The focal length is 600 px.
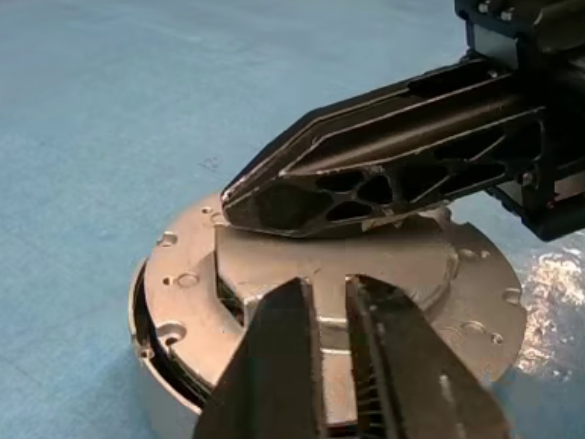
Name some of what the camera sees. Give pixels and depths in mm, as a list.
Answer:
- housing (165, 401): 124 mm
- lid (185, 279): 140 mm

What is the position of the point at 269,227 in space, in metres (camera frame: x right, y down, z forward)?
(-0.005, 0.002, 0.138)

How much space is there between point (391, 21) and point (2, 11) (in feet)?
0.888

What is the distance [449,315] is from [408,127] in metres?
0.042

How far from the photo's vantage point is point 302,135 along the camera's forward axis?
0.442 ft

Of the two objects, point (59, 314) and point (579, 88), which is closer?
point (579, 88)

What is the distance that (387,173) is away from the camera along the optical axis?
126 millimetres

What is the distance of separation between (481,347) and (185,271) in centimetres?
6.8

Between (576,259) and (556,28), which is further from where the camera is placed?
(576,259)

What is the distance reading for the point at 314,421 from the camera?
6.3cm

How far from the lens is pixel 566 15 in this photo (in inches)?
4.64

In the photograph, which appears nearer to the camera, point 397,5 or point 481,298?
point 481,298

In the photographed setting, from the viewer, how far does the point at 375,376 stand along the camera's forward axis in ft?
0.243

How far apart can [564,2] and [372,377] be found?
0.087 m

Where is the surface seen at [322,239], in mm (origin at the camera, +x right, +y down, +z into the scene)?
(7, 5, 141)

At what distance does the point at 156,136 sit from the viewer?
0.271 metres

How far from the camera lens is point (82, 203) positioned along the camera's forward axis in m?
0.225

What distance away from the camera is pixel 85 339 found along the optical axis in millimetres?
171
